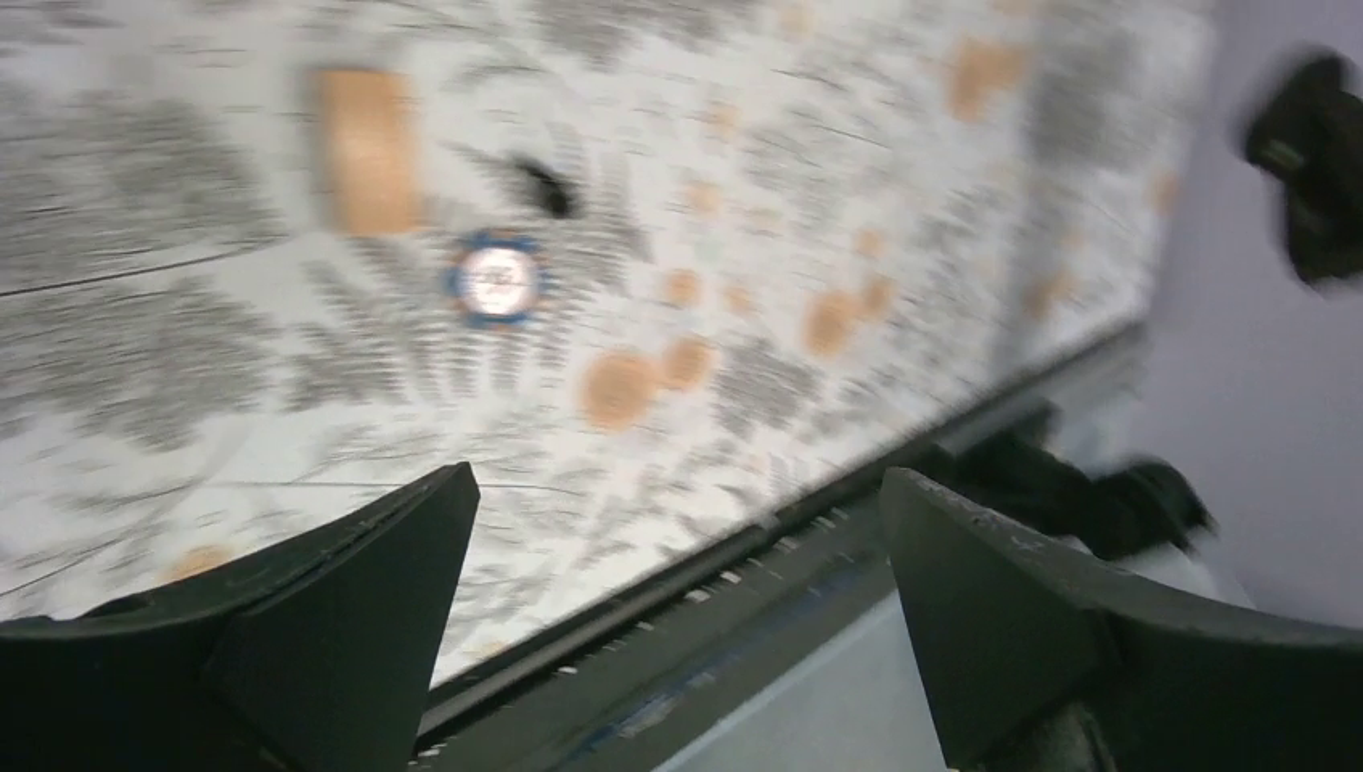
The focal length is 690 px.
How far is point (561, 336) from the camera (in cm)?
29.8
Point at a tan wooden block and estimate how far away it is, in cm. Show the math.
Pixel: (367, 116)
Opposite edges: (363, 70), (379, 235)
Apparent size = sqrt((379 - 363)**2 + (235 - 70)**2) = 166 px
Actual size ~ 5.1 cm
Distance from the camera = focal length * actual size / apparent size = 690 * 5.1 / 166 = 21.2 cm
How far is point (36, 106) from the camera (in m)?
0.178
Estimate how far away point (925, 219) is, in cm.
43.2
